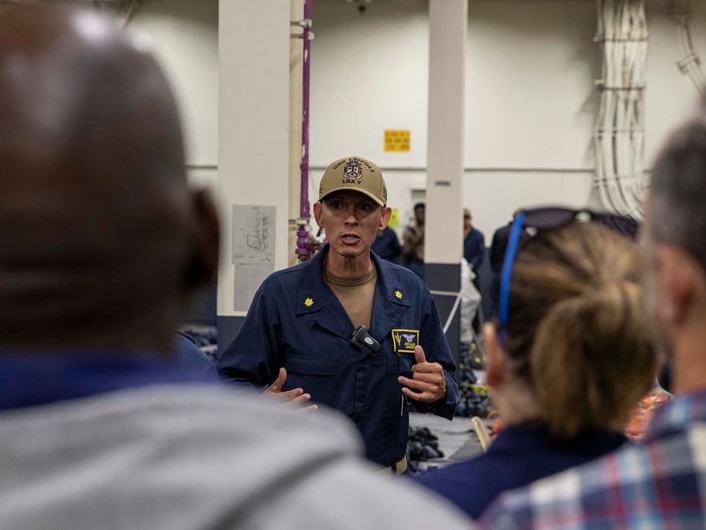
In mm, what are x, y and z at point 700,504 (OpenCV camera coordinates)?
(364, 250, 827)

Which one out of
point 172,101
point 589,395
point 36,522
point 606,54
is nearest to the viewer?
point 36,522

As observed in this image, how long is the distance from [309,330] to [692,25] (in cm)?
1008

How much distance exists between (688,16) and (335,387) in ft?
33.0

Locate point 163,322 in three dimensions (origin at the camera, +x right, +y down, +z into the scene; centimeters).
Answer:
(-16, 5, 66)

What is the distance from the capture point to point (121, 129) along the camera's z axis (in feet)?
1.97

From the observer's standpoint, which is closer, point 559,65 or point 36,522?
point 36,522

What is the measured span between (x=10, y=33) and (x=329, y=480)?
1.39 feet

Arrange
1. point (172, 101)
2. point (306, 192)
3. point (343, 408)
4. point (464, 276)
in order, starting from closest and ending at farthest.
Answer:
point (172, 101), point (343, 408), point (306, 192), point (464, 276)

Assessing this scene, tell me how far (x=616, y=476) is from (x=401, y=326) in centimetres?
195

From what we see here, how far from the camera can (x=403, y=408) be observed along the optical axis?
9.23 feet

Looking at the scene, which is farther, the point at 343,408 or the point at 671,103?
the point at 671,103

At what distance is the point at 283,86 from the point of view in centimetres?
461

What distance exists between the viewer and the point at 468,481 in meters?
1.17

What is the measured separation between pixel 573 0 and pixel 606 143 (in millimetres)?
2071

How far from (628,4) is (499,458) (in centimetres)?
1064

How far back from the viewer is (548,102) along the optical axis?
11.2 m

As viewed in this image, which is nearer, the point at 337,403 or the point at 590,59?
the point at 337,403

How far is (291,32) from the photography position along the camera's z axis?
473 centimetres

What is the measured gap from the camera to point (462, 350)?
8417 mm

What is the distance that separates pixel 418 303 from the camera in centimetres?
290

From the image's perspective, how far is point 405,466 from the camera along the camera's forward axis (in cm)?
292

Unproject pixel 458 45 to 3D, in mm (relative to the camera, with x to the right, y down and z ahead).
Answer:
(916, -1901, 6873)
